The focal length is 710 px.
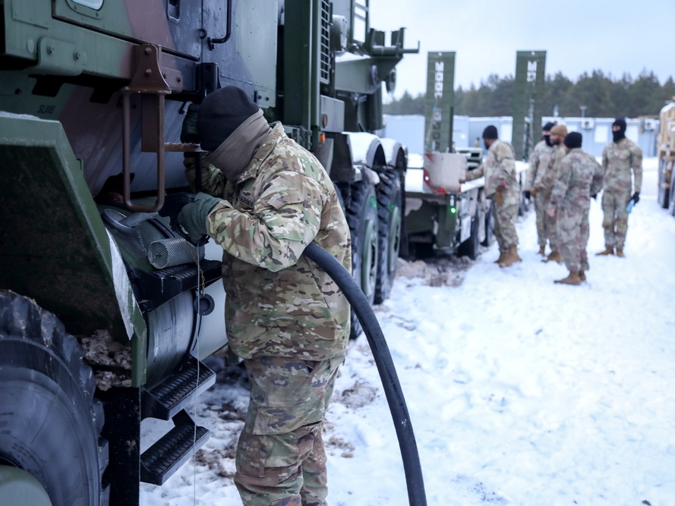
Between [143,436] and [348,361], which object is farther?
[348,361]

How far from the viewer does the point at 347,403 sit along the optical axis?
14.6 ft

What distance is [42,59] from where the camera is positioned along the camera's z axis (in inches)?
79.0

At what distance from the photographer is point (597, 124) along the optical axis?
148ft

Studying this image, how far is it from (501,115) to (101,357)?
227 feet

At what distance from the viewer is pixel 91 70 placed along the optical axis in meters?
2.23

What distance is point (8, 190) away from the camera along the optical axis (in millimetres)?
1706

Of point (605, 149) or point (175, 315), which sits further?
point (605, 149)

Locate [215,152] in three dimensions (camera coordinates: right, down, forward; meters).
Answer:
(-0.43, -0.35, 2.50)

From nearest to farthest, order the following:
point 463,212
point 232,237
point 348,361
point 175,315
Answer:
point 232,237
point 175,315
point 348,361
point 463,212

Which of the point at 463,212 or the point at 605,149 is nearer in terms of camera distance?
the point at 463,212

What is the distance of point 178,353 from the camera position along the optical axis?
2.84 m

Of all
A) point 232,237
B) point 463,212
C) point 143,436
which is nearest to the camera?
point 232,237

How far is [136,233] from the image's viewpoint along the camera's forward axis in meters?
2.60

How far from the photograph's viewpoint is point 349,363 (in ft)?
17.1

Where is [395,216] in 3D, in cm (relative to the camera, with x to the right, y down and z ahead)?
(57, -36, 710)

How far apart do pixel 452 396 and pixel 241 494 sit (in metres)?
2.23

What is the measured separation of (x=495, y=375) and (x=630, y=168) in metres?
6.67

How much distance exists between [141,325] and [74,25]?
933 mm

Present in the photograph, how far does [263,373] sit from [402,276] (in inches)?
234

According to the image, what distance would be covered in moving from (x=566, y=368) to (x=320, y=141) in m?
2.49

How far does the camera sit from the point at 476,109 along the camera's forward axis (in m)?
70.8

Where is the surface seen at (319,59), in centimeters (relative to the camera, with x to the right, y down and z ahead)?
(-11, -115, 422)
